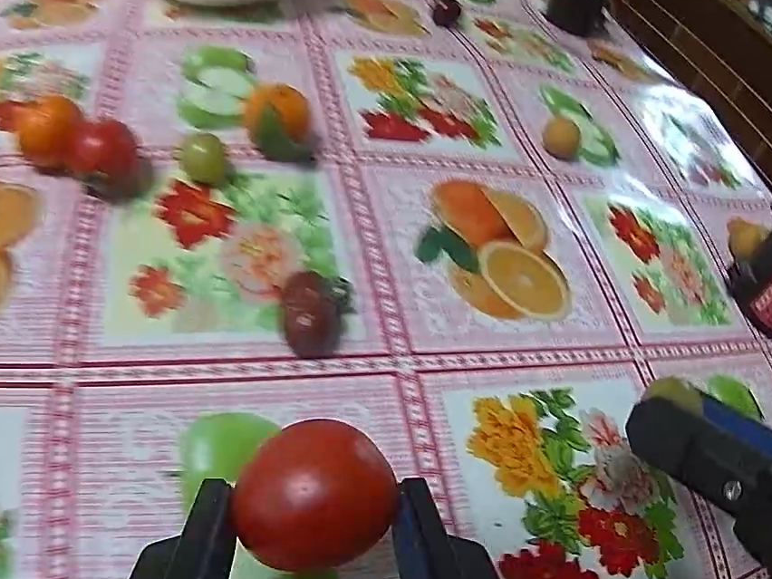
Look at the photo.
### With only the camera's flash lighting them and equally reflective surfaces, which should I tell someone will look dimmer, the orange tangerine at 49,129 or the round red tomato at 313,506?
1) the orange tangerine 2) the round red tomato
1

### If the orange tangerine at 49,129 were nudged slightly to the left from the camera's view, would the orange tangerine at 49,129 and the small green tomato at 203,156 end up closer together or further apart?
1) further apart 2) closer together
1

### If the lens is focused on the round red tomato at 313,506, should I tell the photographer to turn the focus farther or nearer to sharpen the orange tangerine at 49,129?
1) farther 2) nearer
1

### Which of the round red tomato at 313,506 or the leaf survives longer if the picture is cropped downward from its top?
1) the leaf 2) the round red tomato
2

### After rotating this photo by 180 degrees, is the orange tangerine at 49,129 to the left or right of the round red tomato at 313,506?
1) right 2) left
1

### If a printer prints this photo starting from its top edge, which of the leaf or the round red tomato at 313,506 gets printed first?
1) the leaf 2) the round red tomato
1

